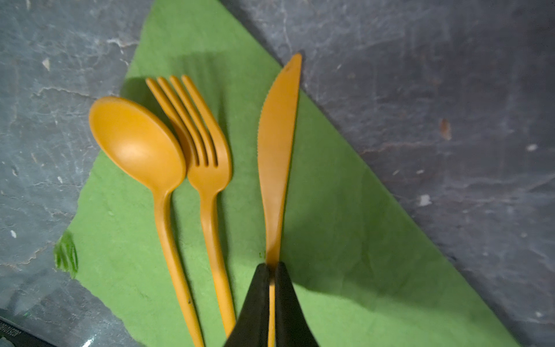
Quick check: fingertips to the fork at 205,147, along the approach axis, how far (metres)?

The fork at 205,147 is 0.018 m ahead.

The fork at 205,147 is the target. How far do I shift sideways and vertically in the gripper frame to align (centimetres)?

Move 2.8 cm to the left and 5.6 cm up.

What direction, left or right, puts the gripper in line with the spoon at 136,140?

The spoon at 136,140? left.

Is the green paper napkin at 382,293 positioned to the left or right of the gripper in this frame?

Right, as far as I can tell.

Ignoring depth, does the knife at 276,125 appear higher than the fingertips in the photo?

Yes.

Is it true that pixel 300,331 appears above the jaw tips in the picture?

No.

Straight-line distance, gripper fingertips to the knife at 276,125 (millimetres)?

That's about 68 mm.

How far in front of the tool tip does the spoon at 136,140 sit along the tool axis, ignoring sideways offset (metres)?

0.016 m or so.

